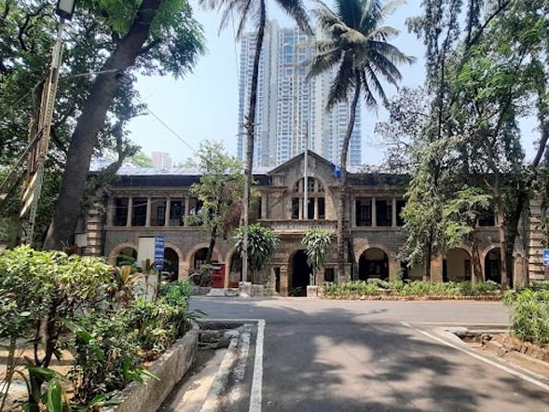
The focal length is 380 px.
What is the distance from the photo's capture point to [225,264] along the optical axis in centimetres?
2229

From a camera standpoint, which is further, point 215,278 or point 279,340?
point 215,278

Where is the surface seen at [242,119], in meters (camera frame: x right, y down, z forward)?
(-1.68, -4.47, 19.88)

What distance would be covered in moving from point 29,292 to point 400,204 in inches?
907

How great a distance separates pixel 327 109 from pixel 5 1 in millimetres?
14549

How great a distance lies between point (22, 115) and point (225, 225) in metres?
10.3

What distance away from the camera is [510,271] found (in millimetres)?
22872

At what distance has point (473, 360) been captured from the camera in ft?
21.0

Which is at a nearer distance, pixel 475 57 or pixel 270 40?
pixel 475 57

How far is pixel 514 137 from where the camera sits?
57.1 ft

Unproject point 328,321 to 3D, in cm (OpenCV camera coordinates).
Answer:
(135, 291, 966)

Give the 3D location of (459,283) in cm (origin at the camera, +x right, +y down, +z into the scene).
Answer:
(830, 354, 1773)

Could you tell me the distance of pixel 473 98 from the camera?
54.8 feet

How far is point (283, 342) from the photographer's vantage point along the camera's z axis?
731cm

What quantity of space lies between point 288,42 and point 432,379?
24755mm

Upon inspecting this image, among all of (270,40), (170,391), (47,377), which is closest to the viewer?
(47,377)

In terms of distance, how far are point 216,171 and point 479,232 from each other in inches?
613

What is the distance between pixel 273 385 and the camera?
4983 mm

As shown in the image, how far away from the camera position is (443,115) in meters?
18.8

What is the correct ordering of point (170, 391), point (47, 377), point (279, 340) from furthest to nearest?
point (279, 340) → point (170, 391) → point (47, 377)

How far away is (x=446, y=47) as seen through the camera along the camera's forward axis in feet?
62.0

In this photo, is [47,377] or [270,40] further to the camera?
[270,40]

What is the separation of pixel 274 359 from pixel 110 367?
3.08 m
